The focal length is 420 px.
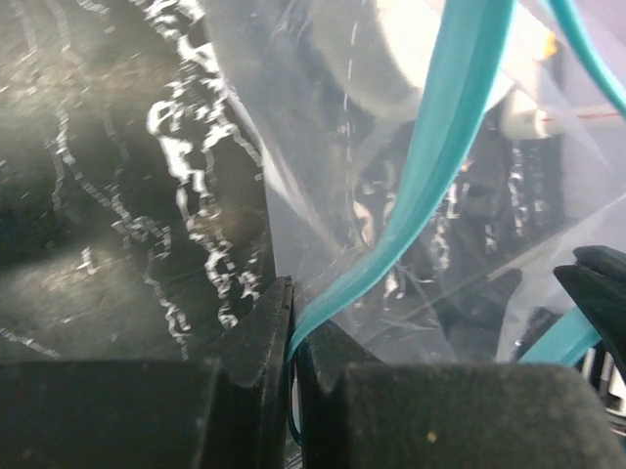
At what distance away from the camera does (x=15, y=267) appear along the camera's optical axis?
223 millimetres

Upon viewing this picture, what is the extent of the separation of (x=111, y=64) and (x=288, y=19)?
13.0cm

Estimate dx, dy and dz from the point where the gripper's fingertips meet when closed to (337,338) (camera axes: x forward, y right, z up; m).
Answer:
(-0.059, 0.013, -0.003)

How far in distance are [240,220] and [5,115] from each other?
15.0 cm

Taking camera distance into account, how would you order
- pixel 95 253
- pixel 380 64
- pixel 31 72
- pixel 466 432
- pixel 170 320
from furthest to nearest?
pixel 380 64
pixel 170 320
pixel 95 253
pixel 31 72
pixel 466 432

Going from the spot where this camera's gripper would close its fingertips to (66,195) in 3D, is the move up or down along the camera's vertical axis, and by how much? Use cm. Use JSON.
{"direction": "up", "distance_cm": 4.1}

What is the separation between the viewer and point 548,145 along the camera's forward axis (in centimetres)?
50.8

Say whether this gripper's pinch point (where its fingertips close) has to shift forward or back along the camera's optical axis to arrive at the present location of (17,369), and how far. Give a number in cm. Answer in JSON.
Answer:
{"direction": "back", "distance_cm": 11.6}

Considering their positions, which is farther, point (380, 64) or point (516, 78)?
point (516, 78)

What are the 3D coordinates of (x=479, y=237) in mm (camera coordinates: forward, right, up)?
(475, 185, -4)

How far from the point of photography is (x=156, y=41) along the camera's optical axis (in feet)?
0.824

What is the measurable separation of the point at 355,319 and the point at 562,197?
324 millimetres

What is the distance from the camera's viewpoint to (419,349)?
446 mm

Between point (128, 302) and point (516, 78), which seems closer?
point (128, 302)

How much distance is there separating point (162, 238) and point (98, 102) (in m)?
0.089

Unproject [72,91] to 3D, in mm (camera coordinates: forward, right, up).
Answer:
(228, -133, 79)

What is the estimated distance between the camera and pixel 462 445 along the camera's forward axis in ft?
0.099

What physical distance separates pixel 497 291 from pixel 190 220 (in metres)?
0.365

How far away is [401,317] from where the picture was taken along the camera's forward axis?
429mm

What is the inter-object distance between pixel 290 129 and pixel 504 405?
30.3 cm

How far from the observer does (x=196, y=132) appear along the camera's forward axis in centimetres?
27.4

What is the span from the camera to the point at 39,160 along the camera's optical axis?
0.731ft

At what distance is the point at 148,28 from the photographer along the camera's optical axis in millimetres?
247

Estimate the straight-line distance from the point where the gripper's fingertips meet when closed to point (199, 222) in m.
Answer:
0.154

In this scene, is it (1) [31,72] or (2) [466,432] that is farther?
(1) [31,72]

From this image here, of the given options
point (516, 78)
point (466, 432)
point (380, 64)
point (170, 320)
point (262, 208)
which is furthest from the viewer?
point (516, 78)

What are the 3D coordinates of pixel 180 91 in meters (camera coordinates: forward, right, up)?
(0.264, -0.084, 0.090)
